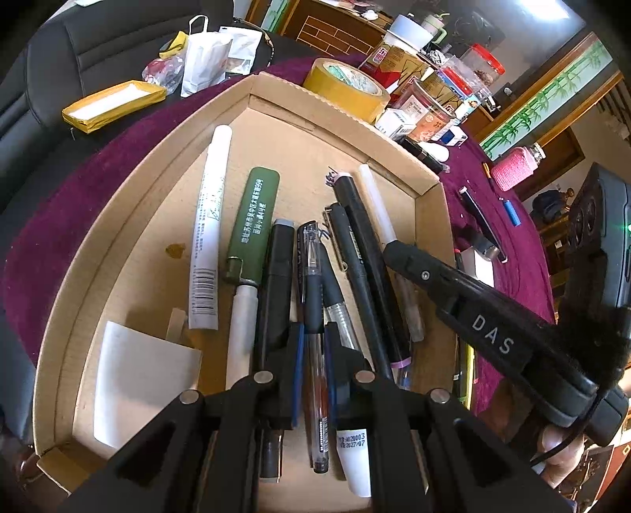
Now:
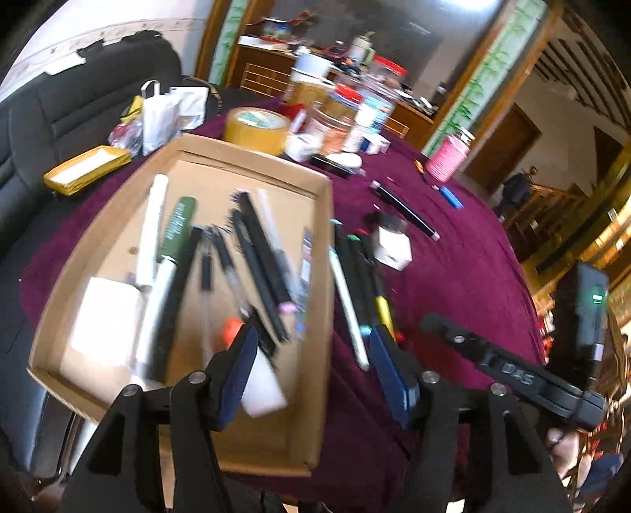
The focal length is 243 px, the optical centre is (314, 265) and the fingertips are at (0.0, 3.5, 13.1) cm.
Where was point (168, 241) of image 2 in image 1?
[243, 246]
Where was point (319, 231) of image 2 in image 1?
[428, 248]
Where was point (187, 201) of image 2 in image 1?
[265, 176]
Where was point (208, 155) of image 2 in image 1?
[291, 109]
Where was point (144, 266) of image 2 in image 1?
[201, 288]
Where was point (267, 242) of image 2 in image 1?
[383, 260]
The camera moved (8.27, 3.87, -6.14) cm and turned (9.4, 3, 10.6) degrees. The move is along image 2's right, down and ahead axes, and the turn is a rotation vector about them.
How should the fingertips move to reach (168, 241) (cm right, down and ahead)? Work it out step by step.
In image 1: (243, 246)
Lens distortion: too large to triangulate
Estimated depth ≈ 18.3 cm
Right of the camera ≈ -12.7 cm
Down from the camera ≈ -2.1 cm
From the fingertips = (right, down, depth) − fingertips = (-12.7, -2.1, 18.3) − (0.0, 3.5, 13.1) = (-12.7, -5.6, 5.2) cm
Between the fingers? no
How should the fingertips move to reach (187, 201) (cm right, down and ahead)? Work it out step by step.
In image 1: (265, 176)
Lens distortion: too large to triangulate
Estimated depth ≈ 21.4 cm
Right of the camera ≈ -12.8 cm
Down from the camera ≈ -6.4 cm
From the fingertips = (right, down, depth) − fingertips = (-12.8, -6.4, 21.4) − (0.0, 3.5, 13.1) = (-12.8, -9.9, 8.3) cm
Between the fingers? no
